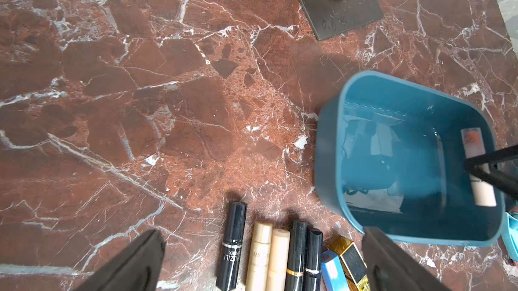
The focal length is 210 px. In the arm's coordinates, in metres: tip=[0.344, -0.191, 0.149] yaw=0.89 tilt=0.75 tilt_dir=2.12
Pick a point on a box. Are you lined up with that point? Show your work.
Box: pixel (397, 163)
Spot straight below the gripper: (223, 202)
Gap right in the picture ~ 0.249 m
Gap up in the picture ~ 0.041 m
Picture right, in the arm's axes = (cos(yaw), sin(yaw)) = (cos(0.89), sin(0.89)) = (0.629, 0.777)
Picture up, in the arm's axes = (-sin(yaw), cos(yaw)) = (-0.777, 0.629)
Move = gap right * picture right + gap up * picture up = 0.249 * (0.629, 0.777) + 0.041 * (-0.777, 0.629) = (0.125, 0.219) m
New position = tip + move = (0.344, -0.191) + (0.125, 0.219) = (0.469, 0.028) m
Distance to move = sqrt(0.125**2 + 0.219**2) = 0.252 m
Lined up (within 0.02 m)? 0.252 >= 0.02, so no
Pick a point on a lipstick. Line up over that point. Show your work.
Lipstick: pixel (472, 143)
Spot straight below the gripper: (223, 202)
Gap right in the picture ~ 0.313 m
Gap up in the picture ~ 0.062 m
Picture right, in the arm's axes = (cos(yaw), sin(yaw)) = (cos(0.89), sin(0.89)) = (0.629, 0.777)
Picture up, in the arm's axes = (-sin(yaw), cos(yaw)) = (-0.777, 0.629)
Move = gap right * picture right + gap up * picture up = 0.313 * (0.629, 0.777) + 0.062 * (-0.777, 0.629) = (0.149, 0.282) m
New position = tip + move = (0.344, -0.191) + (0.149, 0.282) = (0.493, 0.091) m
Distance to move = sqrt(0.149**2 + 0.282**2) = 0.319 m
Lined up before moving (within 0.02 m)? 0.319 >= 0.02, so no
